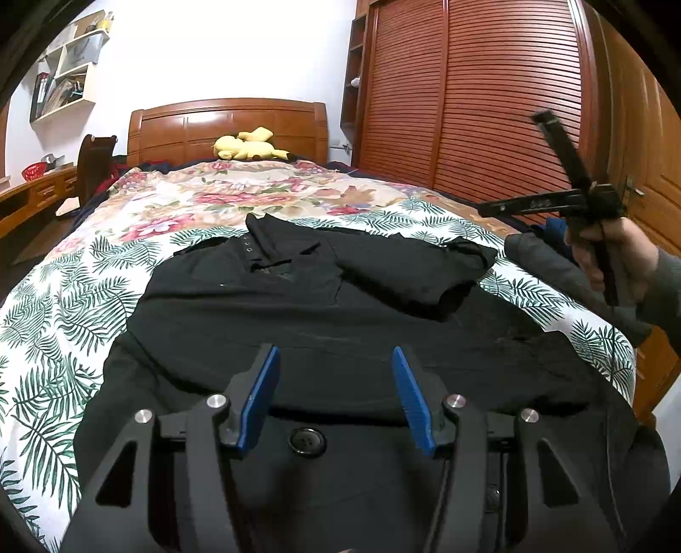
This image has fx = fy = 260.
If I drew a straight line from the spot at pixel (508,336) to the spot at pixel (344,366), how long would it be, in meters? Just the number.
0.190
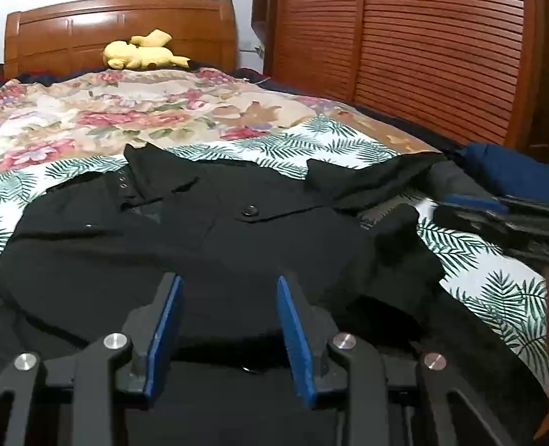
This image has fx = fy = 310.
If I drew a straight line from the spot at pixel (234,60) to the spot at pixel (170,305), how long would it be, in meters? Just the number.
2.043
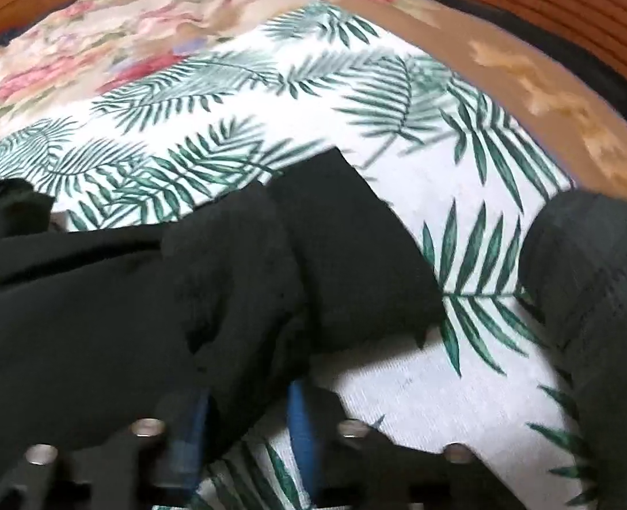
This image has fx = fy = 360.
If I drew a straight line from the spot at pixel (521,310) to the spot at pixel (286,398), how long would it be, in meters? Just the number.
0.101
